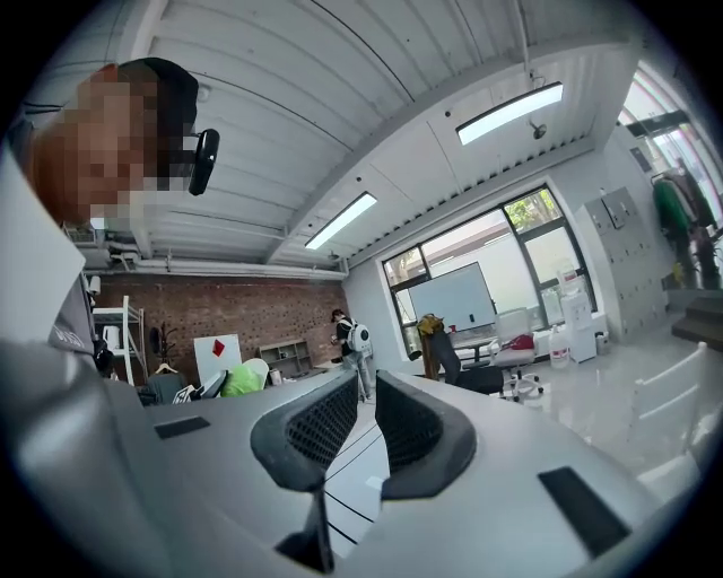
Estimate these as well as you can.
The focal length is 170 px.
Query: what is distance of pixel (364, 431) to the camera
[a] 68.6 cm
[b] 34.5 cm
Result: a
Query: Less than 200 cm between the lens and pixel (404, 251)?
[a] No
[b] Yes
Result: a
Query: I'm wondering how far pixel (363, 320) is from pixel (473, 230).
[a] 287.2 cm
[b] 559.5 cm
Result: a
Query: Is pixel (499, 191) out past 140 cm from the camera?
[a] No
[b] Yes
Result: b
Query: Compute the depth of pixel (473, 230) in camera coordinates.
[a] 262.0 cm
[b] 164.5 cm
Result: a
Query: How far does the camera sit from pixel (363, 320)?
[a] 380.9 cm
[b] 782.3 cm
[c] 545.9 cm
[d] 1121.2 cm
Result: a
